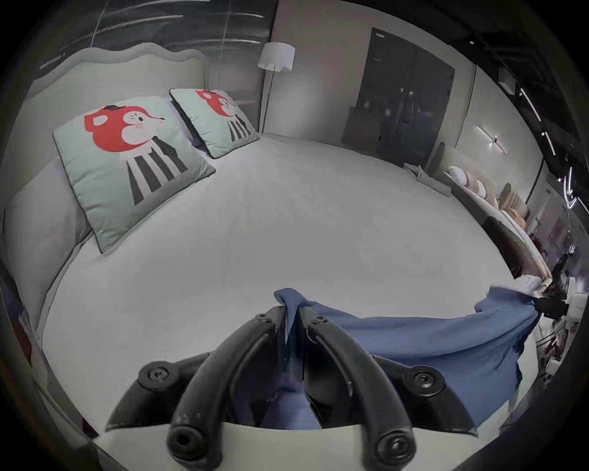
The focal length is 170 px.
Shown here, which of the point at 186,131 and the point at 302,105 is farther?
the point at 302,105

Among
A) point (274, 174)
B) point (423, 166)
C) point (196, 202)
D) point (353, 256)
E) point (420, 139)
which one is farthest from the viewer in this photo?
point (423, 166)

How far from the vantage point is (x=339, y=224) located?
400mm

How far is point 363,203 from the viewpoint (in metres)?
0.500

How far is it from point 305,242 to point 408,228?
1.079ft

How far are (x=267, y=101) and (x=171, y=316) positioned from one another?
110.49 inches

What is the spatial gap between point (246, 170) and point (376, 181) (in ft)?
1.751

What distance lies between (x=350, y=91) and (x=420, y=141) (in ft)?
4.476

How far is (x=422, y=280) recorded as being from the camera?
0.306m

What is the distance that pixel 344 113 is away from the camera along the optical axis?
81.21 inches

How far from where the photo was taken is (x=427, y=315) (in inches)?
9.59

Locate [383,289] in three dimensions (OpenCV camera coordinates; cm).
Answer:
(16.1, 9.9, 28.0)

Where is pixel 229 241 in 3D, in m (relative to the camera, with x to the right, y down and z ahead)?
(-0.123, 0.012, 0.312)

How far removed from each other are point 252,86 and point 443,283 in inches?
102.08

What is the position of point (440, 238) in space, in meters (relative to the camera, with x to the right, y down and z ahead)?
(0.480, 0.009, 0.444)

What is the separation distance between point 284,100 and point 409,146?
2.062 meters

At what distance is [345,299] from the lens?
26.0 centimetres

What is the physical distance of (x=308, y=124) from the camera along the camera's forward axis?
2.235m

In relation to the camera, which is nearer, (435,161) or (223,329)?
(223,329)

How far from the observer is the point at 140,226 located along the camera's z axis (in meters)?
0.295

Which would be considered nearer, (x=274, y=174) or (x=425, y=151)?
(x=274, y=174)

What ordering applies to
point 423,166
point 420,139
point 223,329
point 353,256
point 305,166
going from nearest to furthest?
point 223,329, point 353,256, point 305,166, point 420,139, point 423,166

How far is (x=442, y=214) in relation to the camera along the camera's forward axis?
591 mm
